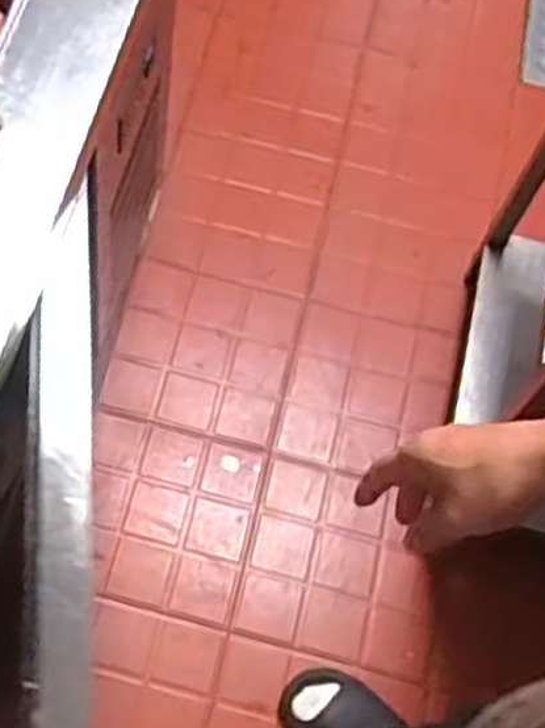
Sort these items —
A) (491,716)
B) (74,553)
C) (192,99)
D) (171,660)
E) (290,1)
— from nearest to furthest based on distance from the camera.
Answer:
(74,553) → (491,716) → (171,660) → (192,99) → (290,1)

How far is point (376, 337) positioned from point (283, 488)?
0.371 meters

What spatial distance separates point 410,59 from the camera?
2091 millimetres

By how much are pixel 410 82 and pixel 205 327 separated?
0.711 metres

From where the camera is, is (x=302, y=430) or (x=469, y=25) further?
(x=469, y=25)

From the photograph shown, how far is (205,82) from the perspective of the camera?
1.920 metres

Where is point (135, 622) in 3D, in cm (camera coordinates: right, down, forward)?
(-20.0, 37.8, 143.4)

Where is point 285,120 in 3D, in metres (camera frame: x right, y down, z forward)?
(0.020, -0.463, 1.946)

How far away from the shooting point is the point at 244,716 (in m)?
1.406

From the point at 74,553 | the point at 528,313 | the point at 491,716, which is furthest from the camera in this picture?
the point at 528,313

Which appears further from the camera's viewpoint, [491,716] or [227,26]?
[227,26]

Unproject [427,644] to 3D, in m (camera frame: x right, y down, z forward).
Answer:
(0.224, 0.412, 1.489)

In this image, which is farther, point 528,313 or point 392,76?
point 392,76

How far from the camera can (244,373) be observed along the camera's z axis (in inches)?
67.41

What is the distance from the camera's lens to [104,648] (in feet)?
4.604

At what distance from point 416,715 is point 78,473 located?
2.731ft

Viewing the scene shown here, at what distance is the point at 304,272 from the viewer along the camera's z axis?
71.55 inches

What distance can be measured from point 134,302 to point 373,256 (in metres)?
0.452

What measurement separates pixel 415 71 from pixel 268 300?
2.064 ft

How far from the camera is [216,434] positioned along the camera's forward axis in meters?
1.627

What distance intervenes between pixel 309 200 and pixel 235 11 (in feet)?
1.445

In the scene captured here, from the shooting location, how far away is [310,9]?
2.095 meters

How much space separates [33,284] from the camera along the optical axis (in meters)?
0.885
